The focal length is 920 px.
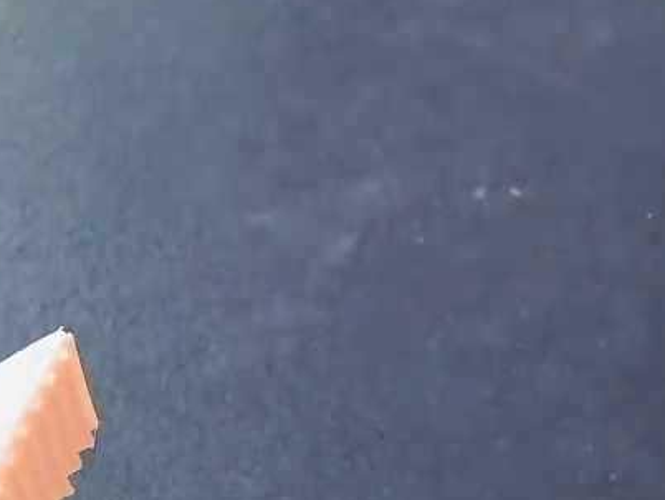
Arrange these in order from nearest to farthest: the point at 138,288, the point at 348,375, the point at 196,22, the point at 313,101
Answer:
the point at 348,375 → the point at 138,288 → the point at 313,101 → the point at 196,22

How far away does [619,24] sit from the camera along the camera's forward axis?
0.450m

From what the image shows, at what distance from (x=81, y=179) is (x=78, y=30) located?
119 millimetres

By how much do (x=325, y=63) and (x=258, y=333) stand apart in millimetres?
155

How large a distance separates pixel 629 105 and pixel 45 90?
1.104ft

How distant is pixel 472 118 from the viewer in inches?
17.35

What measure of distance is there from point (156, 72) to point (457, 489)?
290mm

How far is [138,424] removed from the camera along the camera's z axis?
0.402 m

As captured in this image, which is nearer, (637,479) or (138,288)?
(637,479)

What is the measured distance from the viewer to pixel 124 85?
1.660 feet

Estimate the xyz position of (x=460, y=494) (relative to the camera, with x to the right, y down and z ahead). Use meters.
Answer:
(0.050, 0.099, 0.356)

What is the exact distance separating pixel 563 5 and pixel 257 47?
16.9 cm

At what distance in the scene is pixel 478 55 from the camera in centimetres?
45.9

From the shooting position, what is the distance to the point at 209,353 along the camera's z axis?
41.1 centimetres

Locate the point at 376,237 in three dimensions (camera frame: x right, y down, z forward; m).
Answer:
(0.020, -0.006, 0.421)

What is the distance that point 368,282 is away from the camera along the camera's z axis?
41.0cm

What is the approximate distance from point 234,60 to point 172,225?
10.6 cm

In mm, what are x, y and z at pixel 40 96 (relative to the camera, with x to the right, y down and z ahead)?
(-180, -90, 520)

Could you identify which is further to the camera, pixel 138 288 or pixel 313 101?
pixel 313 101

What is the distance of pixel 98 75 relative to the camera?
516mm

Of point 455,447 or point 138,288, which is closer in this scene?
point 455,447

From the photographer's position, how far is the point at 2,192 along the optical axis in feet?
1.606

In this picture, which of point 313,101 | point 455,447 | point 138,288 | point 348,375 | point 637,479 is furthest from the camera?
point 313,101
